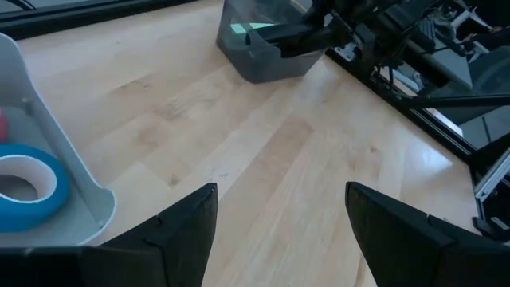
sideways offset the blue roll vs gripper
Give it in centimetres. Tell me briefly.
Answer:
About 19.3 cm left.
How far must you still advance to be level with the blue roll? Give it in centimetres. Tell me briefly.
Answer:
Roughly 8.9 cm.
